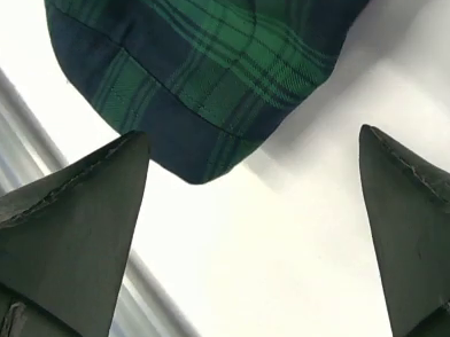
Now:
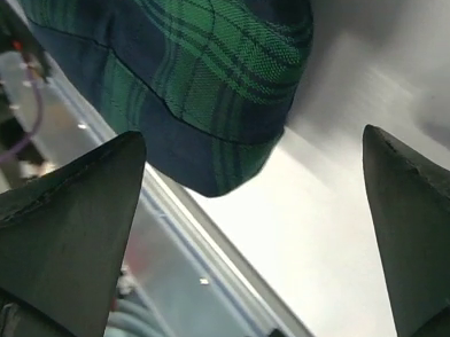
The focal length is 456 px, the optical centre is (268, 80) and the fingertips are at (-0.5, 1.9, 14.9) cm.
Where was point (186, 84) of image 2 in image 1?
[210, 86]
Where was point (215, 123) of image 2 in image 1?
[230, 119]
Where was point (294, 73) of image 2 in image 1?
[311, 90]
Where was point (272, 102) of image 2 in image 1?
[286, 108]
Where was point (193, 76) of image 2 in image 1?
[219, 81]
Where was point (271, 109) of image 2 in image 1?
[280, 114]
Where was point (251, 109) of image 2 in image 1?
[267, 112]
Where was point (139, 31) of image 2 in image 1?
[159, 38]
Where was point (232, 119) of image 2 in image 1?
[248, 117]
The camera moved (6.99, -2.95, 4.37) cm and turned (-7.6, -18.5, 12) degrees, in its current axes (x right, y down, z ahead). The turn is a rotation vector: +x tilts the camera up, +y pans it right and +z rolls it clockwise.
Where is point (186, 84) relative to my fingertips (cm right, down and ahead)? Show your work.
In image 1: (210, 86)
Lens distortion: small
Corrected for the turn = (210, 86) rotated by (7.6, 18.5, -12) degrees = (354, 21)
Disparity in x = 354 - 186 = 168 px
Pixels from centre = 354 - 268 = 86 px
Depth = (focal length * move right - pixels from centre * move ahead) / disparity = (456 * 6.99 - 86 * 4.37) / 168 = (3187.44 - 375.82) / 168 = 2811.62 / 168 = 16.7 cm
Right of the camera = (x - centre x) * depth / focal length = (186 - 268) * 16.7 / 456 = -3.0 cm
Down from the camera = (y - centre y) * depth / focal length = (84 - 80) * 16.7 / 456 = 0.1 cm
From the fingertips = (right, down, depth) - fingertips = (-3.0, 0.1, 16.7) - (-0.5, 1.9, 14.9) = (-2.5, -1.8, 1.8) cm
Is that point where the fingertips would close? no
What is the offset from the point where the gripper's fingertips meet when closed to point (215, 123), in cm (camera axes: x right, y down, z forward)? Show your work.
In image 1: (230, 119)
Lens distortion: small
Corrected for the turn = (230, 119) rotated by (7.6, 18.5, -12) degrees = (381, 50)
Disparity in x = 381 - 215 = 166 px
Pixels from centre = 381 - 268 = 113 px
Depth = (focal length * move right - pixels from centre * move ahead) / disparity = (456 * 6.99 - 113 * 4.37) / 166 = (3187.44 - 493.81) / 166 = 2693.63 / 166 = 16.2 cm
Right of the camera = (x - centre x) * depth / focal length = (215 - 268) * 16.2 / 456 = -1.9 cm
Down from the camera = (y - centre y) * depth / focal length = (123 - 80) * 16.2 / 456 = 1.5 cm
From the fingertips = (right, down, depth) - fingertips = (-1.9, 1.5, 16.2) - (-0.5, 1.9, 14.9) = (-1.4, -0.4, 1.3) cm
Is that point where the fingertips would close? maybe
